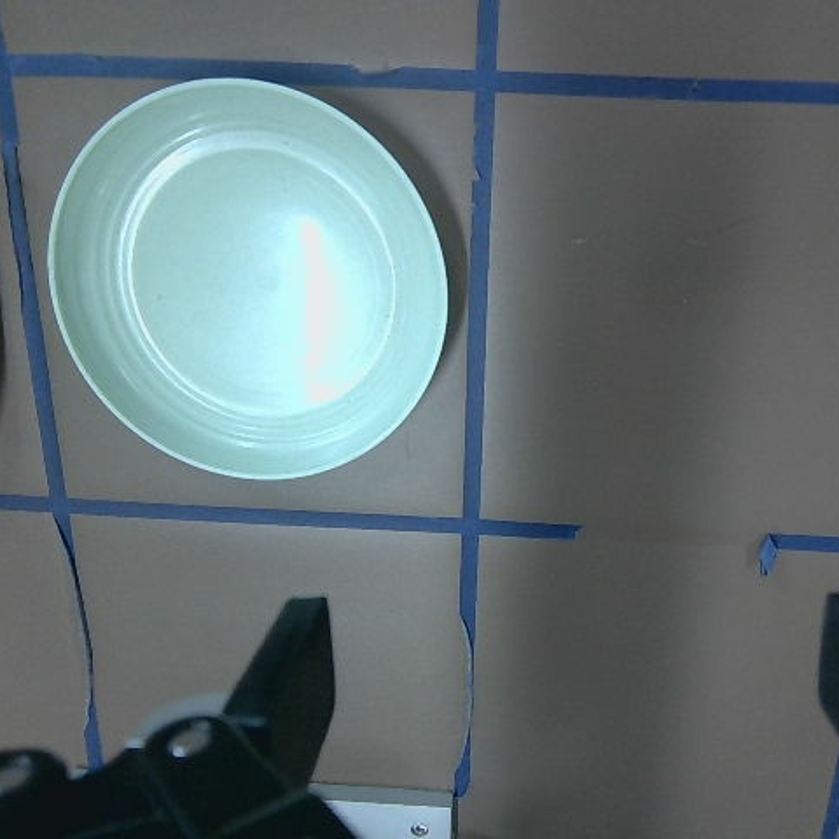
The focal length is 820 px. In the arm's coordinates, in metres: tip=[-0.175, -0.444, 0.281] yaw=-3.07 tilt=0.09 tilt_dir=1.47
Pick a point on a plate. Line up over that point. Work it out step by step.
Plate: pixel (247, 271)
Where the gripper would land: (557, 333)
Error right in the picture: about -0.157 m
Error up in the picture: about 0.035 m
Picture right, in the arm's axes = (cos(yaw), sin(yaw)) = (cos(-3.07), sin(-3.07)) = (-0.997, -0.072)
Picture up, in the arm's axes = (-sin(yaw), cos(yaw)) = (0.072, -0.997)
Move = error right * picture right + error up * picture up = -0.157 * (-0.997, -0.072) + 0.035 * (0.072, -0.997) = (0.159, -0.024) m
Goal = tip + move = (-0.175, -0.444) + (0.159, -0.024) = (-0.016, -0.468) m
Distance to move = sqrt(0.159^2 + (-0.024)^2) = 0.161 m
Lined up to begin with (within 0.02 m)? 0.161 >= 0.02, so no
